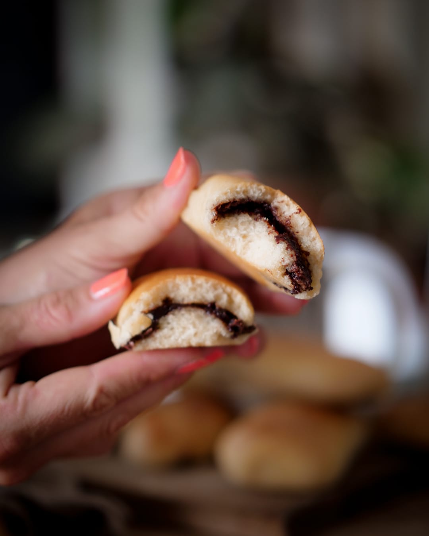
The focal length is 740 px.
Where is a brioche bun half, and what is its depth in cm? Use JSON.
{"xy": [182, 312], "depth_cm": 30.2}
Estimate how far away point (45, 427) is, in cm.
29.3
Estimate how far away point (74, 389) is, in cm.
28.7
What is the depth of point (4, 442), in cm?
28.9
